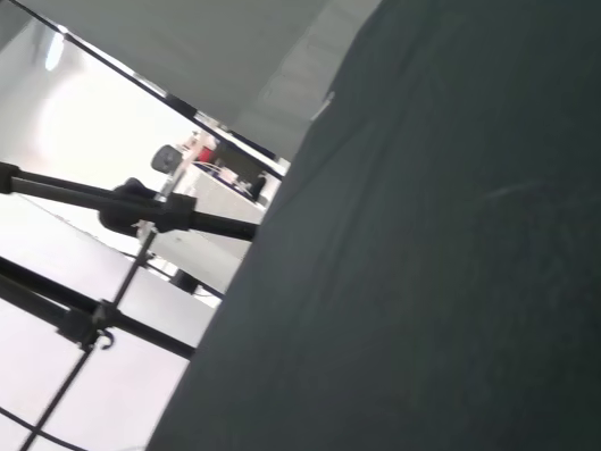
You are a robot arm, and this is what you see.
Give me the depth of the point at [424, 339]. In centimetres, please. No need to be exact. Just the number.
23
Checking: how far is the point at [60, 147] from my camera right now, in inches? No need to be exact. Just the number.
246
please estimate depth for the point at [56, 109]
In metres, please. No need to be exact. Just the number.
6.25
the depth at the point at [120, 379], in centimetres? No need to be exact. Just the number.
211
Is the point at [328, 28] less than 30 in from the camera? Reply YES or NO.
NO
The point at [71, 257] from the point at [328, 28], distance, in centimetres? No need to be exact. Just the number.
121
